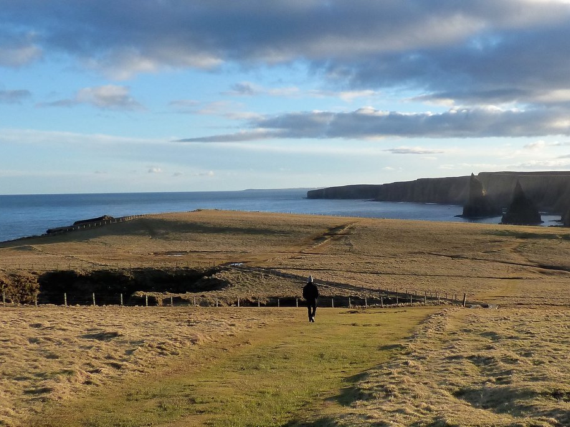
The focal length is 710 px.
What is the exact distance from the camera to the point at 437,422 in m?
11.9

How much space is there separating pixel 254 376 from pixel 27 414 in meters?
4.86

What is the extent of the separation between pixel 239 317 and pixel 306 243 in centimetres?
3659

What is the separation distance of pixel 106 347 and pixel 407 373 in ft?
27.3

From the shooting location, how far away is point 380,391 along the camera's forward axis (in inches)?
558

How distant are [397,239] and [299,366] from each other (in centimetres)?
4679

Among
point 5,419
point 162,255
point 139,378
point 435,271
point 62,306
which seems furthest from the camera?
point 162,255

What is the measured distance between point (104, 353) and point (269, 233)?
169 ft

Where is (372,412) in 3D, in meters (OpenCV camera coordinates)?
(1.57, 3.54, 12.44)

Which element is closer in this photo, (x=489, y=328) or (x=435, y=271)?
(x=489, y=328)

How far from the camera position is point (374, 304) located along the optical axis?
35.6 meters

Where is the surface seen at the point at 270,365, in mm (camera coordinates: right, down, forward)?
(-316, 3752, 17722)

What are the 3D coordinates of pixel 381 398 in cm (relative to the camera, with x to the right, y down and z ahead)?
(189, 360, 1364)

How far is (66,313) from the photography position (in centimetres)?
2873

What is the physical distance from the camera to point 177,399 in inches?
572

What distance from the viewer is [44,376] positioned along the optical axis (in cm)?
1654

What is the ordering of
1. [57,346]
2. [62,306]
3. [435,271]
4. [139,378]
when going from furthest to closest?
1. [435,271]
2. [62,306]
3. [57,346]
4. [139,378]

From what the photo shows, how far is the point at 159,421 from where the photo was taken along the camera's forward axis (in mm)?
13018

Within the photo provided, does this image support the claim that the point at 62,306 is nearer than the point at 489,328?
No

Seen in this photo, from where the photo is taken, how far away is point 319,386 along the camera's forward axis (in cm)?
1532

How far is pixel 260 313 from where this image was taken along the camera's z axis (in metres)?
29.3

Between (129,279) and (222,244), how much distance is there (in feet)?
56.5

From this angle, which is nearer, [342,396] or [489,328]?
[342,396]
